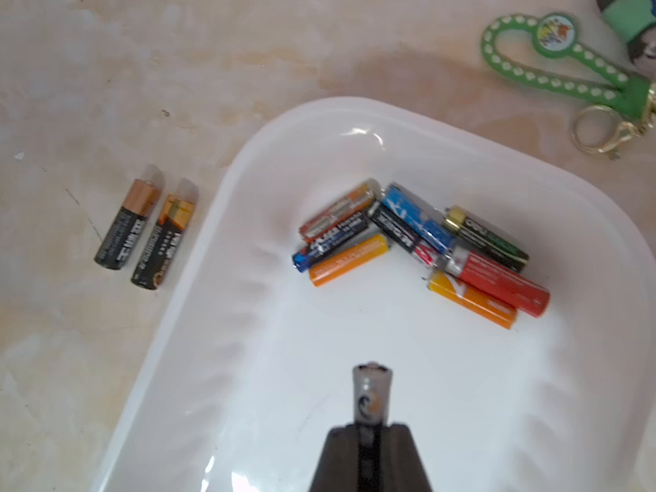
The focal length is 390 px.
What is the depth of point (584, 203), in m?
0.14
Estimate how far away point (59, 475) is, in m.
0.21
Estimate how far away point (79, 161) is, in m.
0.24
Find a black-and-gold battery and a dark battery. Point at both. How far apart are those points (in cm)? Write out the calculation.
Black-and-gold battery: pixel (178, 208), depth ≈ 21.3 cm
Dark battery: pixel (132, 216), depth ≈ 21.6 cm
Gap in the image plane ≈ 2.7 cm
Depth gap = 21.6 - 21.3 = 0.3 cm
Total distance = sqrt(gap in the image plane^2 + depth gap^2) = sqrt(2.7^2 + 0.3^2) = 2.7 cm
